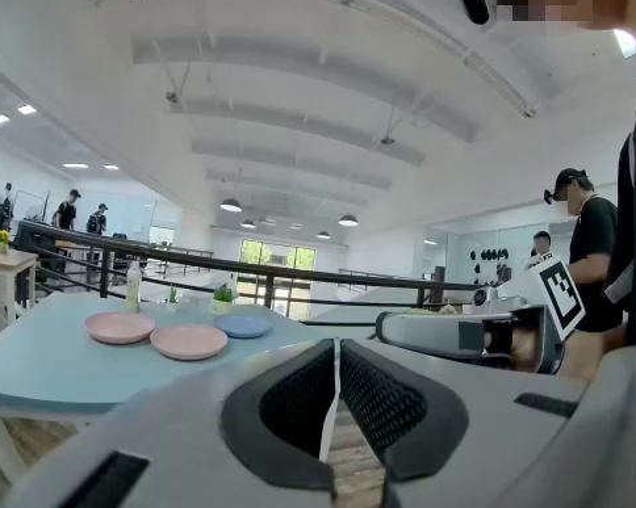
[INFO] the surface at x=486, y=158 rearward offset from the surface at x=501, y=134 (m): 0.47
[INFO] depth of the black railing located at x=302, y=276 (m): 1.49
[INFO] distance from camera to the surface at x=481, y=103 (m): 1.90
[INFO] camera depth of the surface at x=291, y=230 (m): 6.68
[INFO] the surface at x=201, y=93/the surface at x=386, y=148 closer to camera: surface at x=201, y=93
